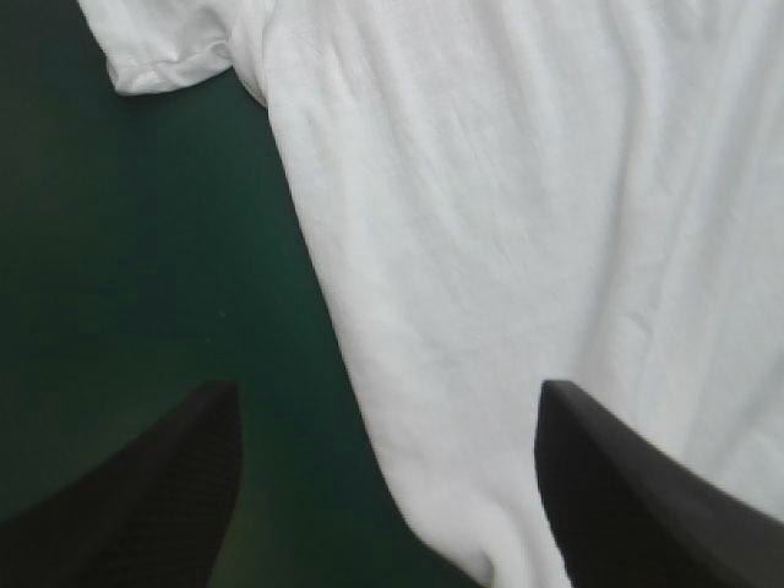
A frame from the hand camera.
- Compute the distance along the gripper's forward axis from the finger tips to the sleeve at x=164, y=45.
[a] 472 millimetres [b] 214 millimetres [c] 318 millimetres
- b
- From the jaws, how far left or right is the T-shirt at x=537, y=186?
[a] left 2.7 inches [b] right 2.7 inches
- b
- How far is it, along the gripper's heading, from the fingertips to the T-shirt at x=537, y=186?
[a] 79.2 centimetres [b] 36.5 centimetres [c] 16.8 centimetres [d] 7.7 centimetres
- c
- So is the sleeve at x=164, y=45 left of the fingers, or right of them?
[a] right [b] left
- b
